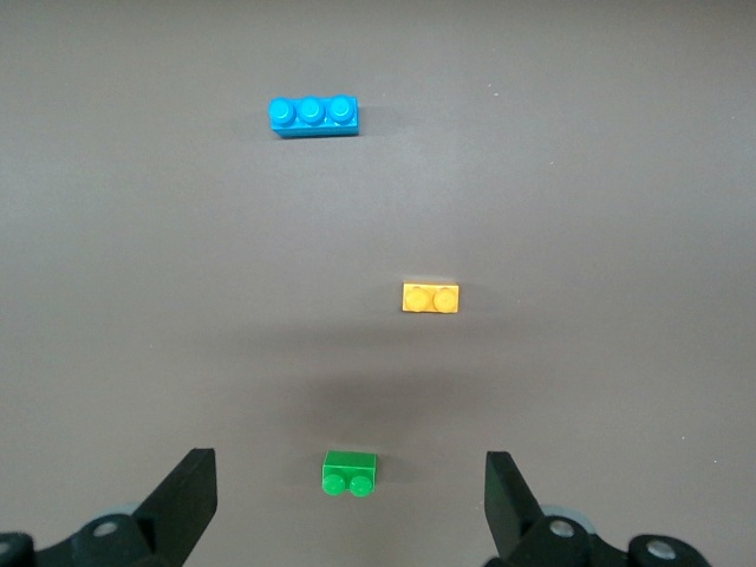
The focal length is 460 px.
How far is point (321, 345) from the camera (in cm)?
56.3
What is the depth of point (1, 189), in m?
0.542
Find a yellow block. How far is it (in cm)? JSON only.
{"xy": [421, 298], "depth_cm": 51.3}
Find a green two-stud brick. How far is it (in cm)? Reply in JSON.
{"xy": [347, 469], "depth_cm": 54.7}
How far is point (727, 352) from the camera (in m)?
0.559
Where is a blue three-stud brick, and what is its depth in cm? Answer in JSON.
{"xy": [305, 117], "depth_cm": 48.4}
